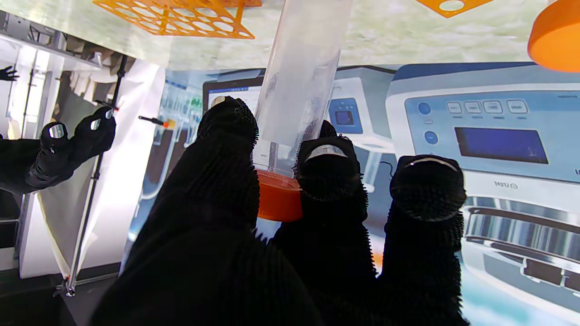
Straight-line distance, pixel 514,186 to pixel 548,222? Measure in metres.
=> Somewhere around 0.074 metres.
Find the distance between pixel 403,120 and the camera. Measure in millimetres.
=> Depth: 580 millimetres.
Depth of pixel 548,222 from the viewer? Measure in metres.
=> 0.421 metres.
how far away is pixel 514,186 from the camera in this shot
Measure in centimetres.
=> 45.4 centimetres from the camera.
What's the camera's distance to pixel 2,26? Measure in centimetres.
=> I'd estimate 107.8 centimetres.
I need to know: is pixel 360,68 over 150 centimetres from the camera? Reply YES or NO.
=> NO.
